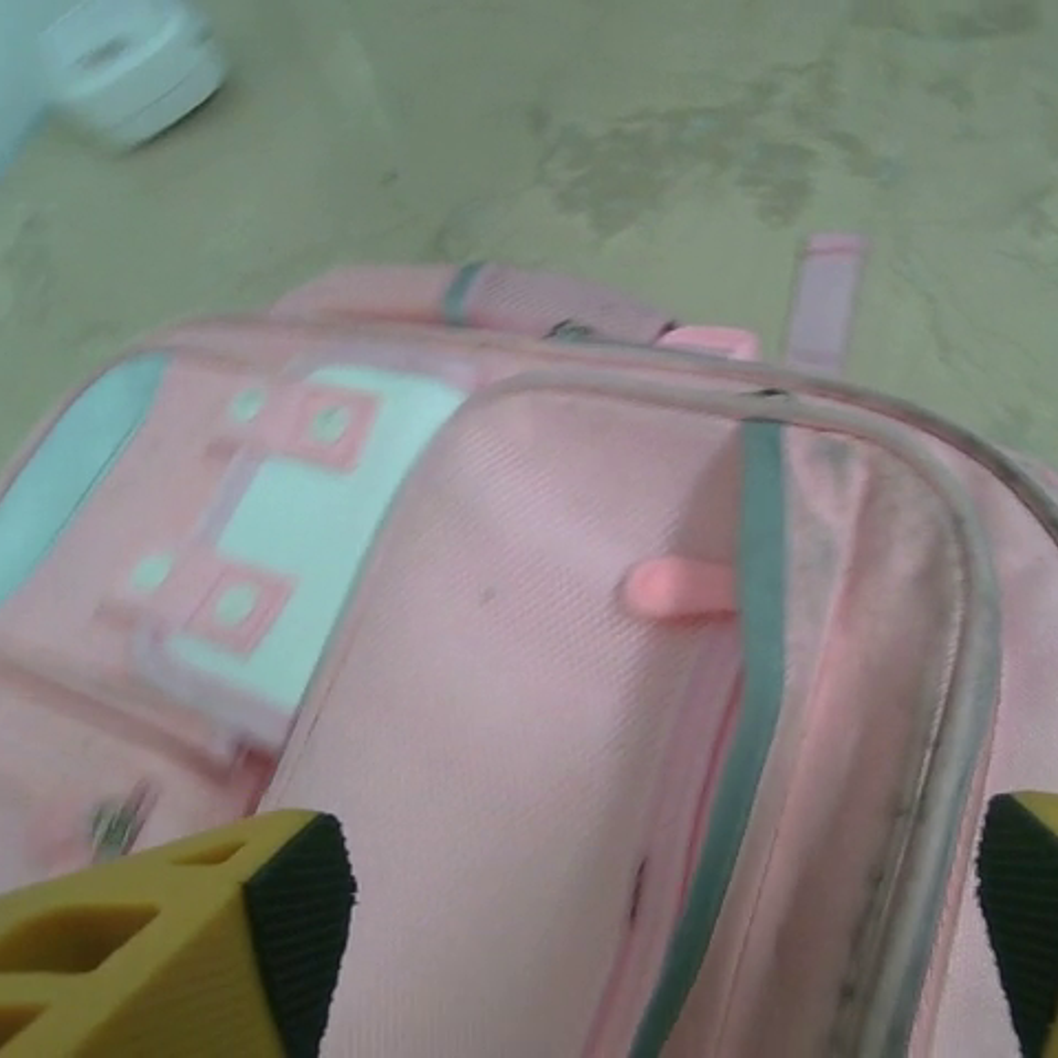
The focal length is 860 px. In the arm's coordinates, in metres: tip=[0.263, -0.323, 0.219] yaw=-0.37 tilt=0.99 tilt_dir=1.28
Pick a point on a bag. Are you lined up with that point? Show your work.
Bag: at (380, 596)
Where the gripper would land, going straight down: (733, 959)
Gap right in the picture ≈ -0.083 m
Gap up in the picture ≈ 0.078 m
Picture right, in the arm's axes = (cos(yaw), sin(yaw)) = (cos(-0.37), sin(-0.37)) = (0.932, -0.362)
Picture up, in the arm's axes = (-sin(yaw), cos(yaw)) = (0.362, 0.932)
Move = gap right · picture right + gap up · picture up = -0.083 · (0.932, -0.362) + 0.078 · (0.362, 0.932) = (-0.049, 0.103) m
Goal = tip + move = (0.263, -0.323) + (-0.049, 0.103) = (0.214, -0.220) m
Length of the move = √((-0.049)² + 0.103²) = 0.114 m
Lined up (within 0.02 m)? 0.114 ≥ 0.02, so no
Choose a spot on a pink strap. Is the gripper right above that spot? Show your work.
Pink strap: at (829, 270)
Where the gripper would land, going straight down: (733, 959)
Gap right in the picture ≈ 0.058 m
Gap up in the picture ≈ 0.284 m
Picture right, in the arm's axes = (cos(yaw), sin(yaw)) = (cos(-0.37), sin(-0.37)) = (0.932, -0.362)
Picture up, in the arm's axes = (-sin(yaw), cos(yaw)) = (0.362, 0.932)
Move = gap right · picture right + gap up · picture up = 0.058 · (0.932, -0.362) + 0.284 · (0.362, 0.932) = (0.157, 0.244) m
Goal = tip + move = (0.263, -0.323) + (0.157, 0.244) = (0.420, -0.079) m
Length of the move = √(0.157² + 0.244²) = 0.290 m
Lined up (within 0.02 m)? 0.290 ≥ 0.02, so no
